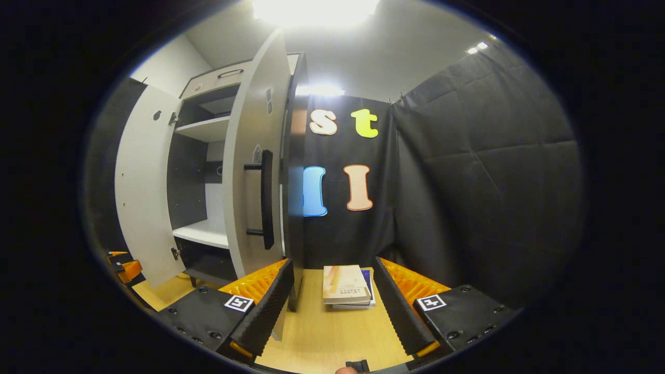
Operator: Which is closer: the spot at (282,191), the spot at (227,174)?
Robot: When the spot at (282,191) and the spot at (227,174) are compared by distance to the camera, the closer is the spot at (227,174).
Operator: Please tell me the depth of the spot at (302,77) as seen from the camera. (Unit: centimetres)
Robot: Relative to the camera, the spot at (302,77) sits at a depth of 43.1 cm.
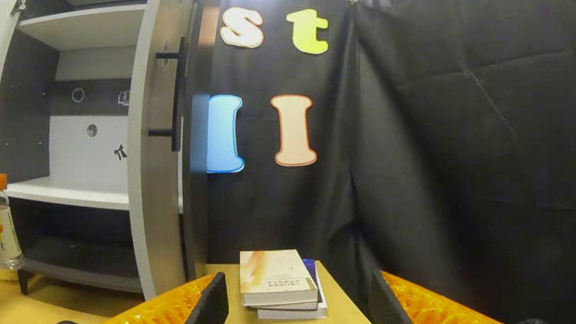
Operator: Which is closer: the spot at (400,114), the spot at (121,27)?
Robot: When the spot at (400,114) and the spot at (121,27) are compared by distance to the camera, the closer is the spot at (121,27).
Operator: Please tell me the depth of the spot at (109,29) as seen from the camera. (Unit: centimetres)
Robot: Relative to the camera, the spot at (109,29) sits at a depth of 54.9 cm.
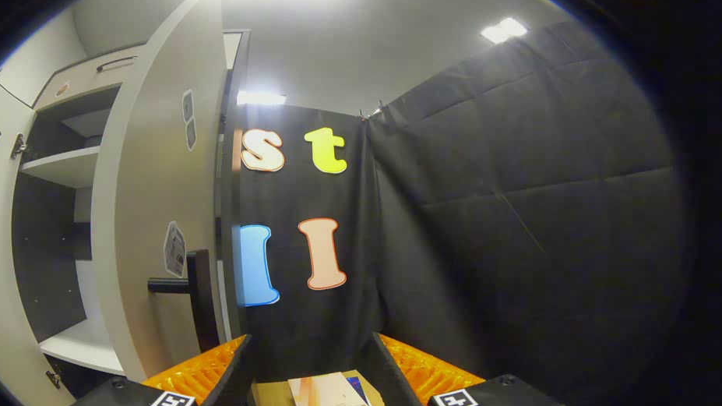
Operator: Which is closer: the spot at (304,259), the spot at (485,319)?
Robot: When the spot at (304,259) and the spot at (485,319) are compared by distance to the camera, the closer is the spot at (485,319).
Operator: Please tell me the depth of the spot at (502,291) as seen from the camera. (Unit: centimetres)
Robot: Relative to the camera, the spot at (502,291) sits at a depth of 59.9 cm.
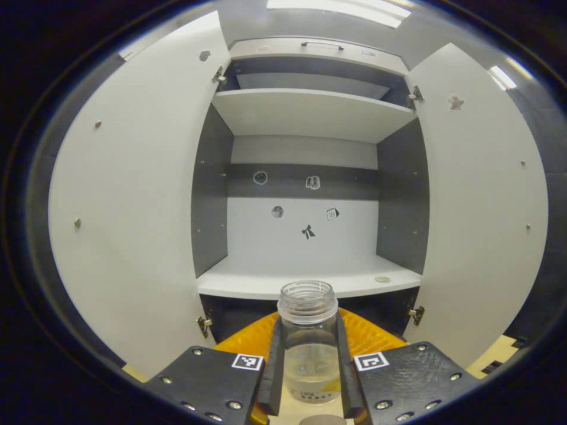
Operator: Which is closer: the spot at (313,153), the spot at (367,113)?
Robot: When the spot at (313,153) and the spot at (367,113) are compared by distance to the camera, the closer is the spot at (367,113).
Operator: Please tell me the depth of the spot at (267,193) as seen from the camera. (Unit: centimetres)
Robot: Relative to the camera, the spot at (267,193) sits at a depth of 34.3 cm.
